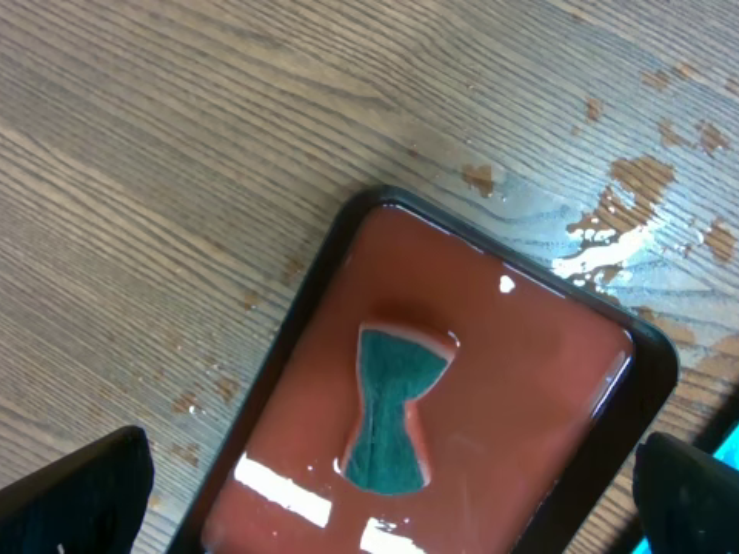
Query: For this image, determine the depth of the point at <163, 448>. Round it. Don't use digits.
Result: Thirty-two centimetres
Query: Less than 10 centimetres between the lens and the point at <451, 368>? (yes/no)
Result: No
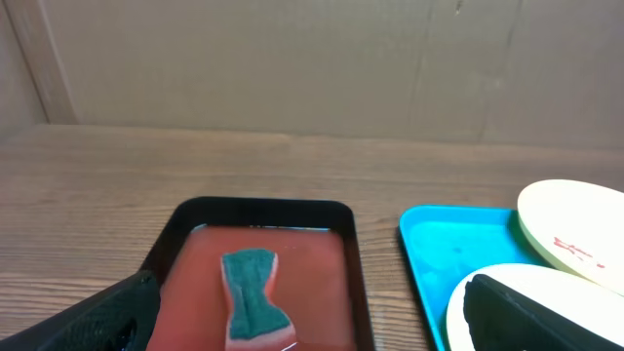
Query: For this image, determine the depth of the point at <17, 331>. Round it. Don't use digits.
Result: Twenty-six centimetres
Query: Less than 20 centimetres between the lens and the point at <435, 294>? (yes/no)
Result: No
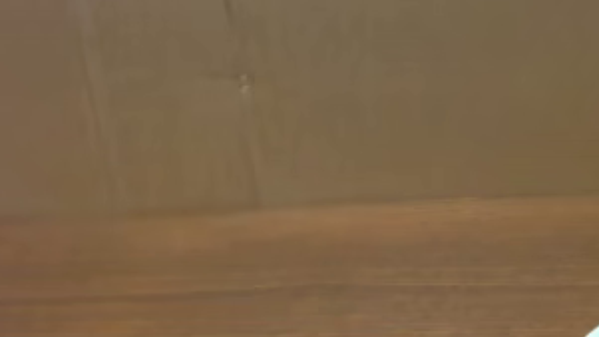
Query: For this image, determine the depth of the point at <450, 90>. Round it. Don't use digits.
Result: Fifty-nine centimetres
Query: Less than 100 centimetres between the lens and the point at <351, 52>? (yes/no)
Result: Yes
